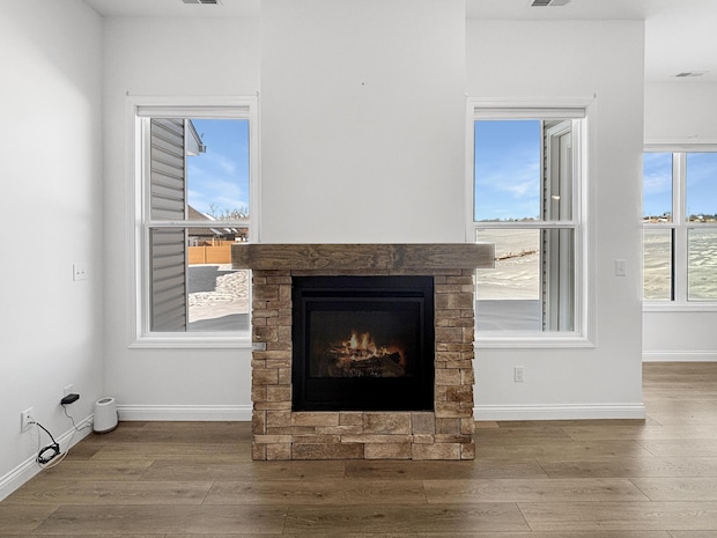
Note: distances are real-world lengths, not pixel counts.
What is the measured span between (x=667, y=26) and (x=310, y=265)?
3.20m

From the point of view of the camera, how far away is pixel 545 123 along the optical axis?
3.95 meters

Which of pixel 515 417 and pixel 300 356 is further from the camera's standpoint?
pixel 515 417

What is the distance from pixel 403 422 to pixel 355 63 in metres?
2.14

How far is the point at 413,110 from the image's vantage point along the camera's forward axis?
123 inches

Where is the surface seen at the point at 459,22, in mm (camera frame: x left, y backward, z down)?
(-601, -3125, -1463)

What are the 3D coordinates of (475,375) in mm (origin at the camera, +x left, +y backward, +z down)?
(-849, -3802, 769)

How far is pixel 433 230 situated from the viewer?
10.3 ft

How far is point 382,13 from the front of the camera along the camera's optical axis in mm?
3128

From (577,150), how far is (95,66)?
3.45 meters

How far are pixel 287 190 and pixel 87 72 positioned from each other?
162cm

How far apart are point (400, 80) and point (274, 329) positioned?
1.65m

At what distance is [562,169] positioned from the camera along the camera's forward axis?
396 cm

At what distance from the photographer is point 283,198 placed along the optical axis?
3148 millimetres

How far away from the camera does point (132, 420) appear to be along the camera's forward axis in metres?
3.74

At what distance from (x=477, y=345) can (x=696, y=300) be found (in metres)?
3.31

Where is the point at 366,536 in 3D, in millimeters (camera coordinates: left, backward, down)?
(-32, -2239, 1136)

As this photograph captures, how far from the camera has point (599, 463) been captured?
9.78ft

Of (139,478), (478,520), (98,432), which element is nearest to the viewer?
(478,520)

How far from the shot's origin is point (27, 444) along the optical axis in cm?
287

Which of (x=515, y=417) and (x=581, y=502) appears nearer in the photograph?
(x=581, y=502)

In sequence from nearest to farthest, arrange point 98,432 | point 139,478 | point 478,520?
point 478,520 < point 139,478 < point 98,432

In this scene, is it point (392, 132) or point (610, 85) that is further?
point (610, 85)
